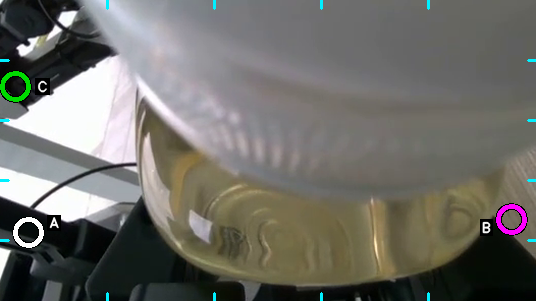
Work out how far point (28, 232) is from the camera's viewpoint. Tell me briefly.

About 28.0cm from the camera.

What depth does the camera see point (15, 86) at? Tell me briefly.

Approximately 51.6cm.

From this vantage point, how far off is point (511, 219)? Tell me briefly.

I'd estimate 27.3cm.

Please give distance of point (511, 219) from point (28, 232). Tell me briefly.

Best guess: 40.2cm.

